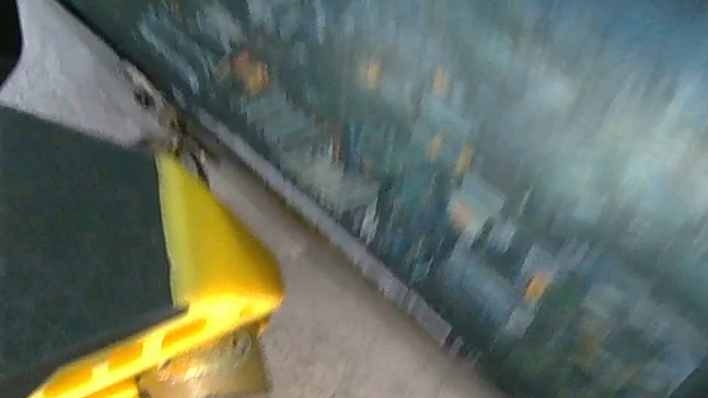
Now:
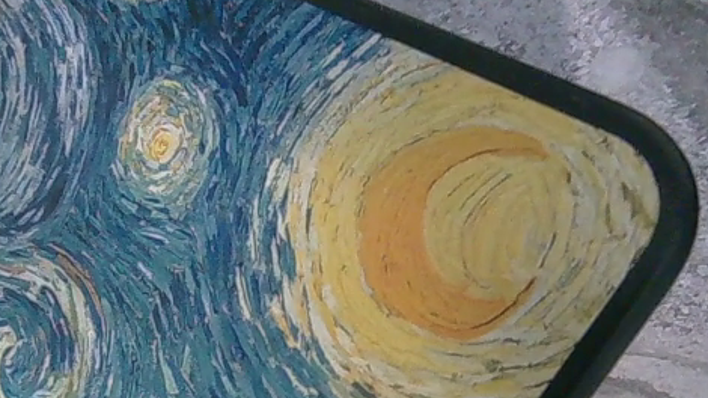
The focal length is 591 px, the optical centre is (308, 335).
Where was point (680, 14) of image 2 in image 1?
out of view
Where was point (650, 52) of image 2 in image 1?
out of view
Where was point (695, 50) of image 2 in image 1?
out of view
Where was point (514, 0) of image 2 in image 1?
out of view
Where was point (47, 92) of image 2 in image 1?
out of view
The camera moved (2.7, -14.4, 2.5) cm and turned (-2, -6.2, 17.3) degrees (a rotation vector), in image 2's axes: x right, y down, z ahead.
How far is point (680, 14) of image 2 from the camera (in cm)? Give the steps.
Same point in image 1: out of view, so can't triangulate
Estimated depth ~ 13.8 cm
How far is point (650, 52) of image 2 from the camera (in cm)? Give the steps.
Same point in image 1: out of view, so can't triangulate
Estimated depth ~ 14.1 cm
